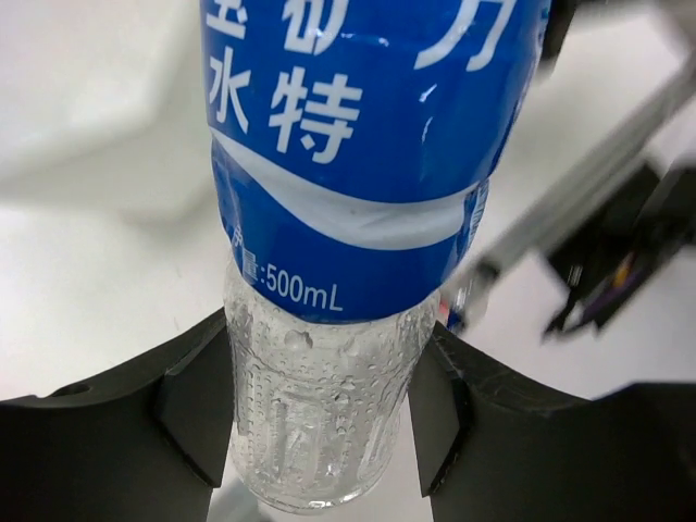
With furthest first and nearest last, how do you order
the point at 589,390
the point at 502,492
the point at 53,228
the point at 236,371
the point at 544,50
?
the point at 589,390, the point at 53,228, the point at 544,50, the point at 236,371, the point at 502,492

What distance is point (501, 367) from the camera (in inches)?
3.56

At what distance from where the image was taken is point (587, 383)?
1.659 feet

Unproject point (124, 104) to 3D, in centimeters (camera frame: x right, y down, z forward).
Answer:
(-22.4, -16.7, 44.1)

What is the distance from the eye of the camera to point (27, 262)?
420 millimetres

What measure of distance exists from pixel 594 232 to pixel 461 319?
0.19 m

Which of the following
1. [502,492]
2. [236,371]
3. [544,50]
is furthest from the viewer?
[544,50]

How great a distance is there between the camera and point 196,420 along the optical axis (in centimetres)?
9.8

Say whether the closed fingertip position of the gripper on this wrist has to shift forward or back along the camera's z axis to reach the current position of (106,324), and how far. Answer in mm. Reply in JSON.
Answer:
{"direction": "forward", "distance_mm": 279}

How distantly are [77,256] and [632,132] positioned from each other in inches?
26.30

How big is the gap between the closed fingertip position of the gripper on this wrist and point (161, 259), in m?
0.34

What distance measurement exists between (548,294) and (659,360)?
0.17m

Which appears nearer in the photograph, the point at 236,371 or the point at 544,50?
the point at 236,371

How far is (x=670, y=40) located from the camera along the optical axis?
0.56m

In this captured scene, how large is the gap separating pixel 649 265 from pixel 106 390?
1.714 feet

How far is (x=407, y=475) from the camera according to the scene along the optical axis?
1.512 feet

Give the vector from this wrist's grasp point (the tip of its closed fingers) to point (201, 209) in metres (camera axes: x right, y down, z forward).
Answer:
(-0.140, -0.076, 0.300)

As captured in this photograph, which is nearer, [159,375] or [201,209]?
[159,375]

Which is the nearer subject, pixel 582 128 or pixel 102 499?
pixel 102 499

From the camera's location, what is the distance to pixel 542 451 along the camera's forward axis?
4.9cm

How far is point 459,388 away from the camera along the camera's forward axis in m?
0.08

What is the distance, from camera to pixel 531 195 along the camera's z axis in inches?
20.16

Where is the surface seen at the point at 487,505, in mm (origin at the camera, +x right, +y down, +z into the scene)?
(23, 38, 67)

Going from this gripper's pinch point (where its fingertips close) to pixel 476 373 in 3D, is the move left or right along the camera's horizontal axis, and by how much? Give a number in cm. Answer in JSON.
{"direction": "right", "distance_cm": 3.2}

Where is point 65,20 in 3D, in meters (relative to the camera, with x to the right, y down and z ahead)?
(-0.283, -0.253, 0.436)

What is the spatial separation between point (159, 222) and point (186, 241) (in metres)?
0.03

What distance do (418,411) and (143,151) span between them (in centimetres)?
42.8
